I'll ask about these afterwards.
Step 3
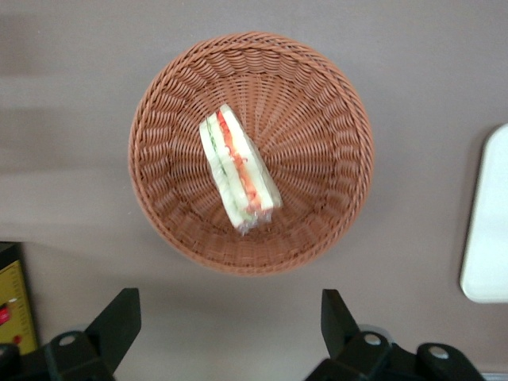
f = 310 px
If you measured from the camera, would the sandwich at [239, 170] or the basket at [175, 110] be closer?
The sandwich.

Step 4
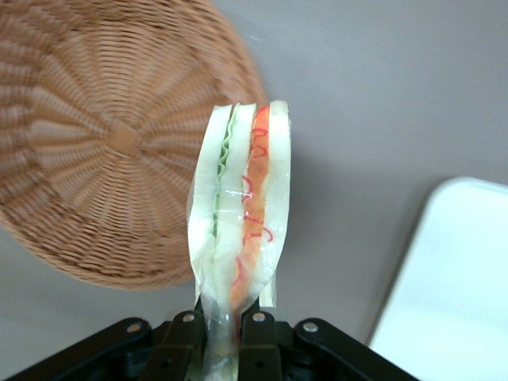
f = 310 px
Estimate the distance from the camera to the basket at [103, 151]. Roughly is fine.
32 cm.

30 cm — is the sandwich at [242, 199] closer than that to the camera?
Yes.

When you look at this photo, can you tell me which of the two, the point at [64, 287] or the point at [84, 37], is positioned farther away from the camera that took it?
The point at [64, 287].

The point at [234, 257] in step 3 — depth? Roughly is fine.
42 cm.

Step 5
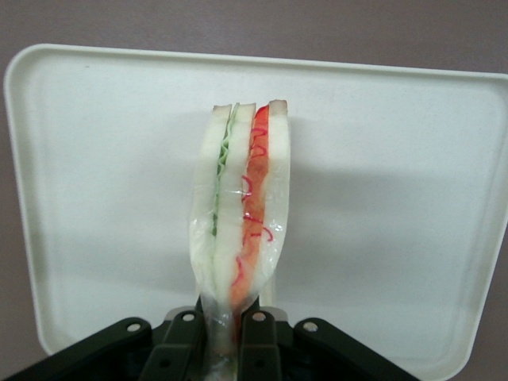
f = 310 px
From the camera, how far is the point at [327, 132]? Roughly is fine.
23 cm.

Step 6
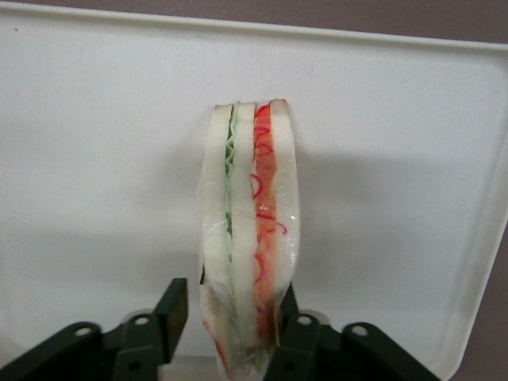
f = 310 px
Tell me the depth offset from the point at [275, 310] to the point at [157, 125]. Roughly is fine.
7 cm.

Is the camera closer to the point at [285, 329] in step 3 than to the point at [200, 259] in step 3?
No.

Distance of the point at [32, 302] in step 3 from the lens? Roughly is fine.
49 cm.

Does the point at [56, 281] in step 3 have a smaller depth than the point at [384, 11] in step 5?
No.

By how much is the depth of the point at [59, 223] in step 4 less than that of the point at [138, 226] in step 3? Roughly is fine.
12 cm.

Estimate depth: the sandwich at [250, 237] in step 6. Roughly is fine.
13 cm.

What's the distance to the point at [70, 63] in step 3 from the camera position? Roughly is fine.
39 cm.

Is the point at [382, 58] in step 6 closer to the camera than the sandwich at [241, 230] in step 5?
No.

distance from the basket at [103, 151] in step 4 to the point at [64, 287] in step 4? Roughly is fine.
19 cm.

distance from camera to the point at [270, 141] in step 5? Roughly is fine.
15 cm.

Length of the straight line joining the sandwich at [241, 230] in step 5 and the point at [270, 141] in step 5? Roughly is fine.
5 cm.

